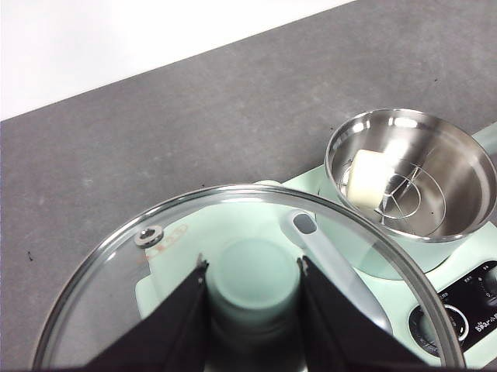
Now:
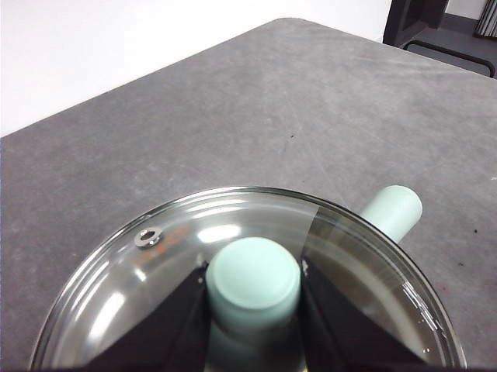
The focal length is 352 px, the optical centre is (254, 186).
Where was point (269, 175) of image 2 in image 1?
[410, 106]
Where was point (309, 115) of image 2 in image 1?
[454, 65]
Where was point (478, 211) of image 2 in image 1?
out of view
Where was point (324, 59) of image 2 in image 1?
[481, 17]
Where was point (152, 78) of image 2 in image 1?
[329, 14]
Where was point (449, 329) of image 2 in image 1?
moved
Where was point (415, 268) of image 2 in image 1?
moved
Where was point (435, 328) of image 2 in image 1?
moved
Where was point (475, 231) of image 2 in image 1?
out of view
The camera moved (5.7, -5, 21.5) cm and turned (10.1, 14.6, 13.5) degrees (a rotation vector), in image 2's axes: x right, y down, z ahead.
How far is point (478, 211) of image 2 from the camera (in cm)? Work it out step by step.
Match in image 1: out of view, so can't triangulate
Estimated depth ~ 39.4 cm
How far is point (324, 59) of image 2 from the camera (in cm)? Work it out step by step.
Match in image 1: (481, 17)
Lens distortion: small
Corrected for the turn = (481, 17) rotated by (-10.1, -14.6, -13.5) degrees = (330, 70)
Disparity in y = 70 - 59 = 11 px
Pixels from centre = 70 - 186 = -116 px
Depth = (focal length * move down - pixels from centre * move ahead) / disparity = (352 * (-5) - (-116) * 21.5) / 11 = (-1760 - (-2494)) / 11 = 734 / 11 = 66.7 cm
